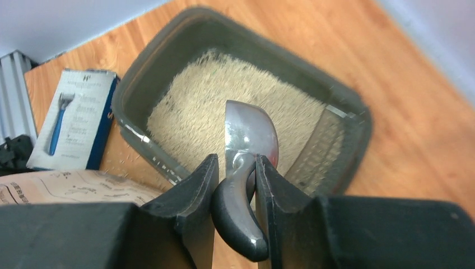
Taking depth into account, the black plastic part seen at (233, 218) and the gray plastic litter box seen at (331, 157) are 25.7 cm apart.
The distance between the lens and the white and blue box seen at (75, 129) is 41.9 cm.
